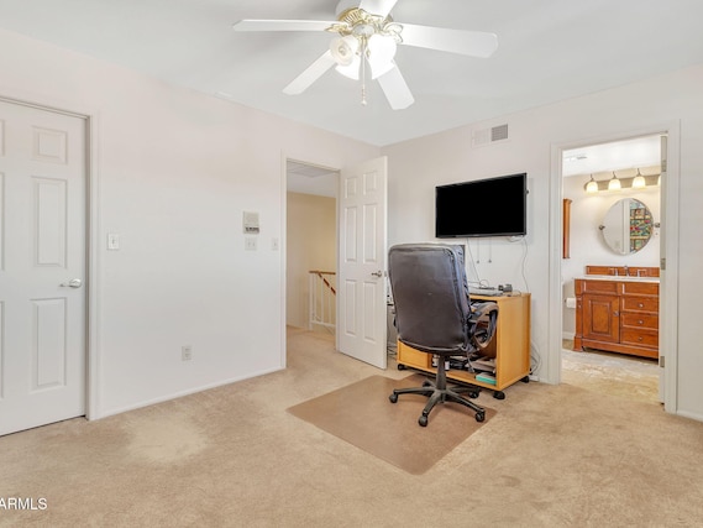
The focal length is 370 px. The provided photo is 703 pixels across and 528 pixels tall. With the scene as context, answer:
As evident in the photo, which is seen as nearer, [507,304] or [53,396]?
[53,396]

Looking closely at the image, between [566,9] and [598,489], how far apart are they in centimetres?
234

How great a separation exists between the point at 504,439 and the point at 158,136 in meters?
3.06

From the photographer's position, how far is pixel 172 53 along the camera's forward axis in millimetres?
2382

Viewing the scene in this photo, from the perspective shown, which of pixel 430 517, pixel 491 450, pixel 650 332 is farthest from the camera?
pixel 650 332

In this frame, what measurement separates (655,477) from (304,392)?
2.15 meters

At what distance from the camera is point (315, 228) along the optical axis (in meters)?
7.01

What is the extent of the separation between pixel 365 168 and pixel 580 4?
7.08ft

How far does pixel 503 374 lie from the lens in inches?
113

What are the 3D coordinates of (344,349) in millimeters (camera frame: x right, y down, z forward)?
(-80, 918, 4020)

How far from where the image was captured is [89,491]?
66.6 inches

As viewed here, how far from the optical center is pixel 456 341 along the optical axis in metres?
2.40

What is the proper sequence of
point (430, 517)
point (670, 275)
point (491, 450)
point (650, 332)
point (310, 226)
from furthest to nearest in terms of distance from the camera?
point (310, 226), point (650, 332), point (670, 275), point (491, 450), point (430, 517)

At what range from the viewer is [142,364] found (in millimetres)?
2656

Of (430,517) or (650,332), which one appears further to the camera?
(650,332)

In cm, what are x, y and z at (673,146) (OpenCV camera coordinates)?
(222, -81, 255)

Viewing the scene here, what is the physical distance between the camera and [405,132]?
395 centimetres

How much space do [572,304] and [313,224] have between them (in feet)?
14.4

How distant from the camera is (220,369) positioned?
308 centimetres

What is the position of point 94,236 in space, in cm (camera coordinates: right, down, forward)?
(-168, -18, 244)

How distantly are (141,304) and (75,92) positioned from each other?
143 centimetres

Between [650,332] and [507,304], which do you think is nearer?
[507,304]

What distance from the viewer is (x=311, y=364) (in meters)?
3.67
